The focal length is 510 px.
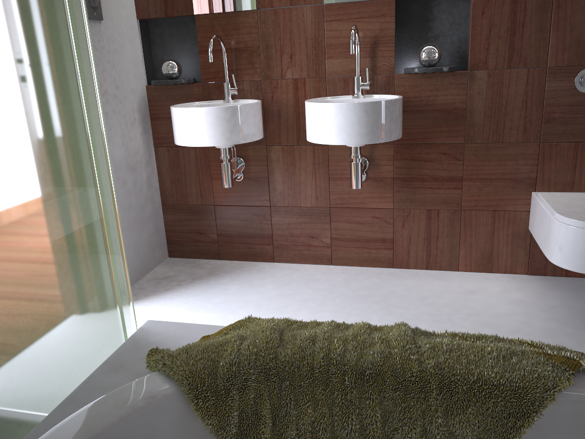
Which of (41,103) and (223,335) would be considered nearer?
(41,103)

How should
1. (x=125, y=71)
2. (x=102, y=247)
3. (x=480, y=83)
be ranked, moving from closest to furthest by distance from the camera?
1. (x=102, y=247)
2. (x=480, y=83)
3. (x=125, y=71)

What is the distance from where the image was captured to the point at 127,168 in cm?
247

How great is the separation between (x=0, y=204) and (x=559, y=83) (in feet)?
7.06

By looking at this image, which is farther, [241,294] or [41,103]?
[241,294]

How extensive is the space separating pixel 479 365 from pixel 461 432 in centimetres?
12

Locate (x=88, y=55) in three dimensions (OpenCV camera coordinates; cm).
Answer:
(-41, -33, 101)

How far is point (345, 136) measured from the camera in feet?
6.64

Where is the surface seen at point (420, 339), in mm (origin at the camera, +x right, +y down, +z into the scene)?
(246, 232, 976)

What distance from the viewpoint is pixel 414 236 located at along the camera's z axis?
98.5 inches

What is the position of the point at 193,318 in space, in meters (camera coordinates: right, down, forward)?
(-0.43, 0.42, 2.18)

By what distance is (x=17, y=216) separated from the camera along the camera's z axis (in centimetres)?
85

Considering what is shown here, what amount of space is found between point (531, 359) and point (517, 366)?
0.04 metres

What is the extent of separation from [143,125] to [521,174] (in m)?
1.85

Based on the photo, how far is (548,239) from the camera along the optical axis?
2.00 meters

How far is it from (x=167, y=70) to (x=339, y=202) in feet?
3.52

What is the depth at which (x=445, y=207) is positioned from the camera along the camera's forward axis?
2.42 m

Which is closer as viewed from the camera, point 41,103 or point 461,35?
point 41,103

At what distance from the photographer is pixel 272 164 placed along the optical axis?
257cm

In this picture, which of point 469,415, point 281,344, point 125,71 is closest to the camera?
point 469,415

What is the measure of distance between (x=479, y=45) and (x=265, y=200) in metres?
1.24

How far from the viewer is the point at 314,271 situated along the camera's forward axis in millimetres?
2601

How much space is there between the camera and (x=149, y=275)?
267 centimetres
